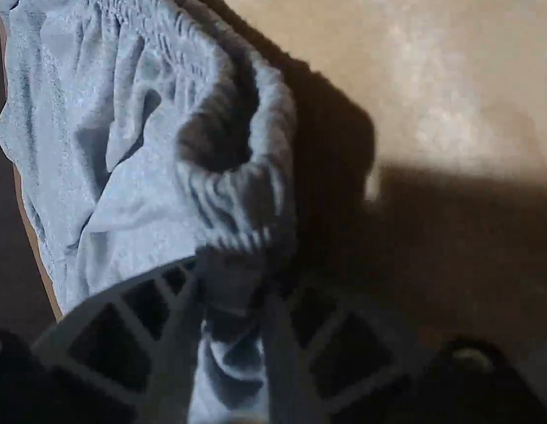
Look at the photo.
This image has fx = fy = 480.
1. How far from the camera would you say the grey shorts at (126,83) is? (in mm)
approximately 145 mm
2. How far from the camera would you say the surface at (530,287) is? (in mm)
approximately 74 mm
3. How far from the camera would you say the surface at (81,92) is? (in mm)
approximately 172 mm
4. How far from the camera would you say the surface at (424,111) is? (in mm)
approximately 79 mm
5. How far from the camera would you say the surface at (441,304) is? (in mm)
approximately 89 mm
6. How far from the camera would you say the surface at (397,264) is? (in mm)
approximately 95 mm
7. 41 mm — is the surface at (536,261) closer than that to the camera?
no
